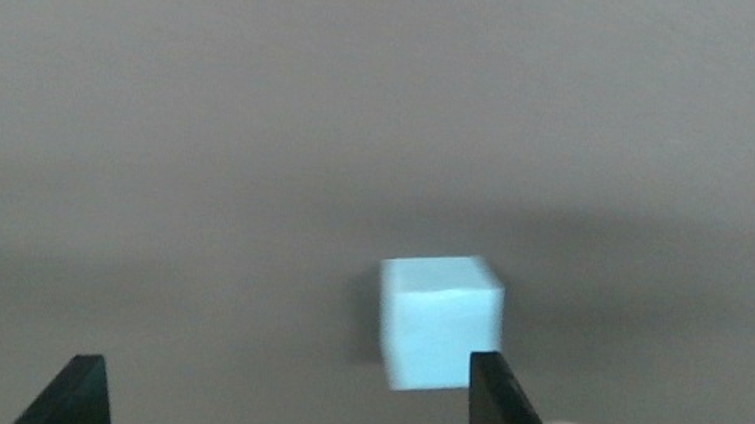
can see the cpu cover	No.
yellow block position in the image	Not found.
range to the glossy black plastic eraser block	No glossy black plastic eraser block visible.
